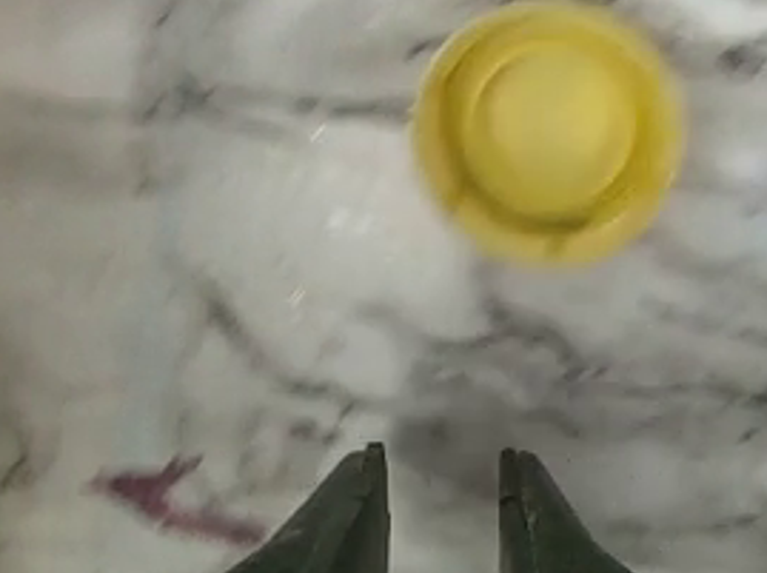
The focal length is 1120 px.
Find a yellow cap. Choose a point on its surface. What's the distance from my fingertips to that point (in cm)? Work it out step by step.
Where the fingertips would meet: pixel (441, 480), depth ~ 14.9 cm
Yellow cap: pixel (548, 132), depth ~ 13.4 cm
Ahead = object depth - fingertip depth = 13.4 - 14.9 = -1.5 cm
Right of the fingertips ~ 1.3 cm
Down from the fingertips ~ -4.4 cm
Distance = sqrt(ahead**2 + right**2 + down**2) = sqrt((-1.5)**2 + 1.3**2 + (-4.4)**2) = 4.8 cm
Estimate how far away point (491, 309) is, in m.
0.149
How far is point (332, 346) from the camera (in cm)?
15.5
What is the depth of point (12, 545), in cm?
18.0
